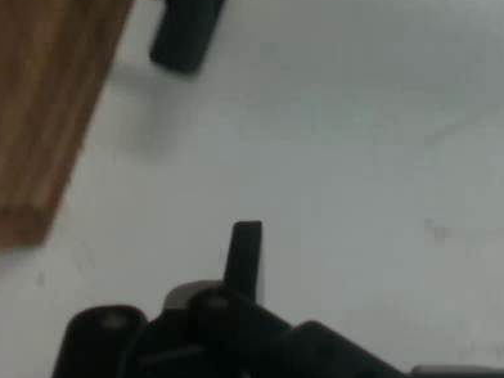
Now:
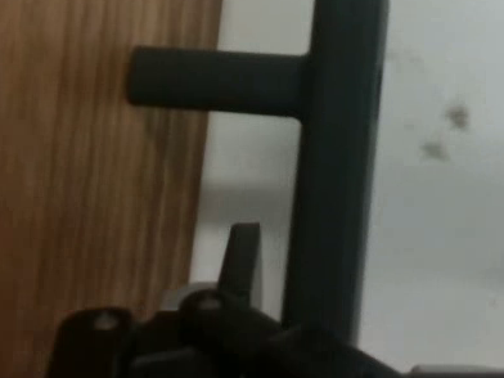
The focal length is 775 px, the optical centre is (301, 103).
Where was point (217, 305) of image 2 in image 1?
on the gripper
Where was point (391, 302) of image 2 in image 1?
out of view
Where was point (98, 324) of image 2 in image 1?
on the gripper
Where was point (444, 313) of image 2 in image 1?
out of view
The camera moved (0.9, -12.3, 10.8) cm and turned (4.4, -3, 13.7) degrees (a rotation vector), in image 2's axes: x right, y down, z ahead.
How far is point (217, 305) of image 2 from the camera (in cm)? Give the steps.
Same point in image 1: it moves with the camera, so can't triangulate
Estimated depth ≈ 12.8 cm
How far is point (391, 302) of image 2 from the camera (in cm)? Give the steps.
Same point in image 1: out of view, so can't triangulate
Estimated depth ≈ 21.7 cm
